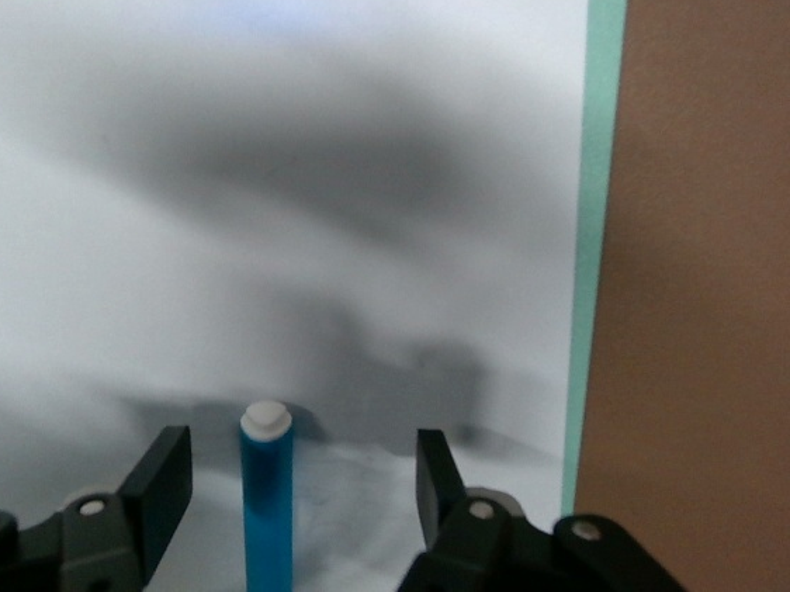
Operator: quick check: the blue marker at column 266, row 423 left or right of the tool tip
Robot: left
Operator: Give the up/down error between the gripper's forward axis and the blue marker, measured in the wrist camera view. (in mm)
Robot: up: 11mm
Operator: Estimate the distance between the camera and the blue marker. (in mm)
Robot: 161mm
